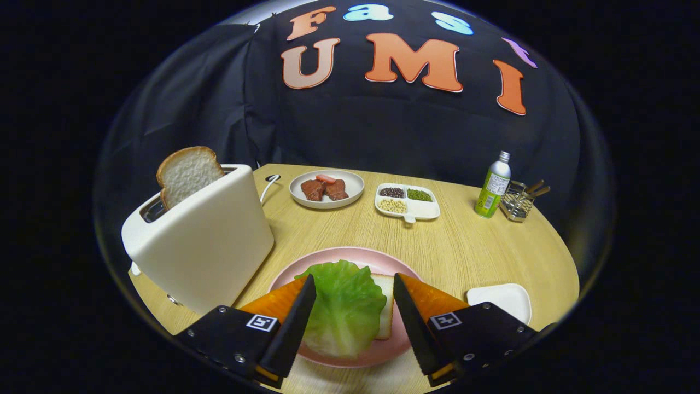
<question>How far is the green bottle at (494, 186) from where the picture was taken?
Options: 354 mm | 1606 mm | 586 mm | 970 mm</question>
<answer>354 mm</answer>
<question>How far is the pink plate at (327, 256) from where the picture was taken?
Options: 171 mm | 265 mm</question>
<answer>265 mm</answer>
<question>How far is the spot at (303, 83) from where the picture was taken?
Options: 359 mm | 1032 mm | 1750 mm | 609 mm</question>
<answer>609 mm</answer>
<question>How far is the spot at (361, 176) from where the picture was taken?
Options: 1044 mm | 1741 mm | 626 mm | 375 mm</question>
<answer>626 mm</answer>
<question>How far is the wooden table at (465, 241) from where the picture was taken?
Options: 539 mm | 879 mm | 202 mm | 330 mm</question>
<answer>330 mm</answer>
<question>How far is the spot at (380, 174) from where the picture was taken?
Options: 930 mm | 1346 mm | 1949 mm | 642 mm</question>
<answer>642 mm</answer>
